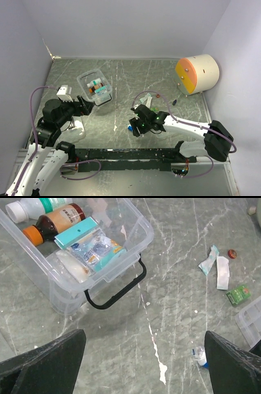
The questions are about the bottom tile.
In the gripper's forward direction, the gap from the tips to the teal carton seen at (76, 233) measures 24.3 cm.
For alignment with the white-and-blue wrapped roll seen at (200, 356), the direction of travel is right.
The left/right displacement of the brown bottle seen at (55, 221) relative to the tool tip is 15.9 cm to the left.
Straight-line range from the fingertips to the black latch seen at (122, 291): 18.1 cm.
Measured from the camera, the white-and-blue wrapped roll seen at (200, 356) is 42.6 cm away.
